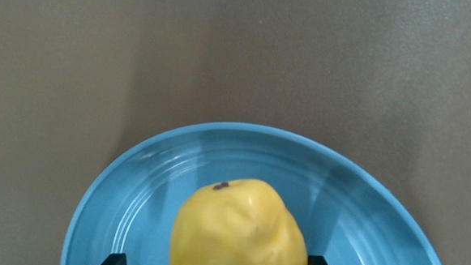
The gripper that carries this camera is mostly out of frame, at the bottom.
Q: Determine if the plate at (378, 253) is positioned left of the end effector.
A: no
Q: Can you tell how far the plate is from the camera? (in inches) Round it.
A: roughly 6 inches
